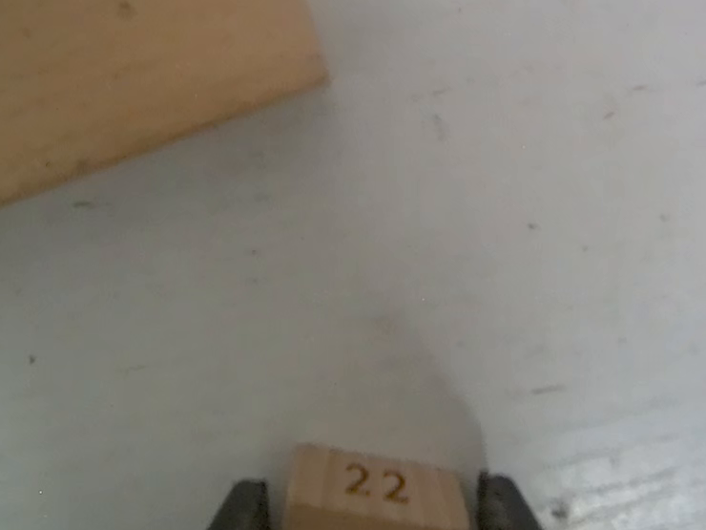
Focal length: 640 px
what is distance between the surface at 592,172 and the surface at 259,418
Roughly is fine.
6 centimetres

Report the depth value at the surface at 115,474. Roughly is fine.
10 centimetres

Does the gap between the lens and the surface at 16,150 exceed 10 centimetres? Answer yes or no.
no

is the camera less than 4 centimetres away from the surface at 414,50
Answer yes or no.
no

Could you estimate how far the surface at 259,418 is from the camera? Roughly is fine.
10 centimetres

